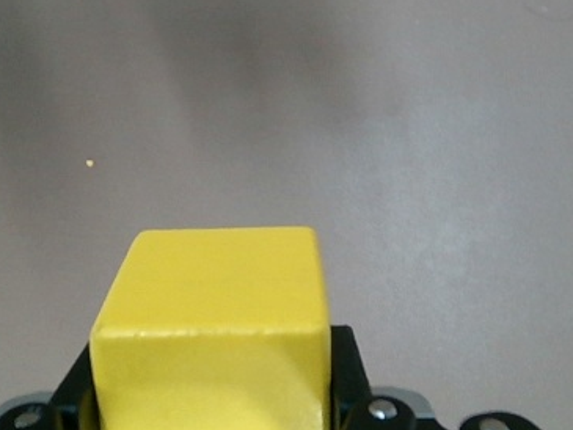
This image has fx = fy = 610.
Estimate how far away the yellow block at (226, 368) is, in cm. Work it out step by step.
Physical size: about 4.9 cm
Endpoints: (93, 368), (328, 368)
Apparent size = 328 - 93 = 235 px
Depth = focal length * physical size / apparent size = 610 * 4.9 / 235 = 12.7 cm
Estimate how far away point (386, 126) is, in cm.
37.3
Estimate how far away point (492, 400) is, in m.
0.379
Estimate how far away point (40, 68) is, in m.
0.400
